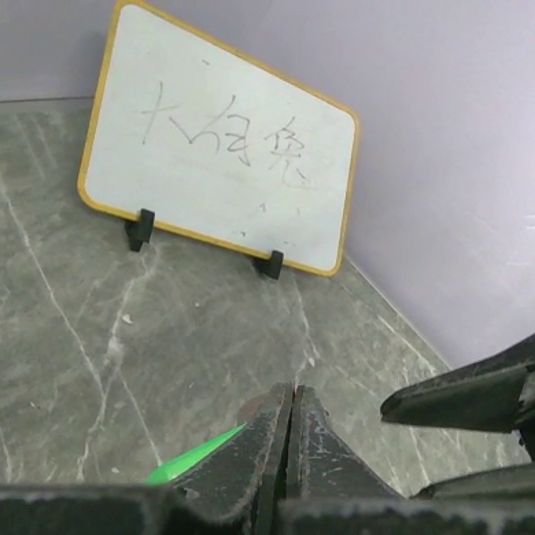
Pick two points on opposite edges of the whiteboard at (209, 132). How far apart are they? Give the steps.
Actual size ≈ 29.7 cm
Edge pixels: (95, 99), (353, 174)
Apparent size = √((353 - 95)² + (174 - 99)²) = 269 px
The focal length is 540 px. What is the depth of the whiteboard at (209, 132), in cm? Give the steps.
Distance = focal length · actual size / apparent size = 540 · 29.7 / 269 = 59.6 cm
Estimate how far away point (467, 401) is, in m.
0.19
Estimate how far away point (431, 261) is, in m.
0.74
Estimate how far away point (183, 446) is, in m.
0.43
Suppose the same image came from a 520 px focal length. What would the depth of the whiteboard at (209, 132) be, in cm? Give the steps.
Distance = focal length · actual size / apparent size = 520 · 29.7 / 269 = 57.4 cm
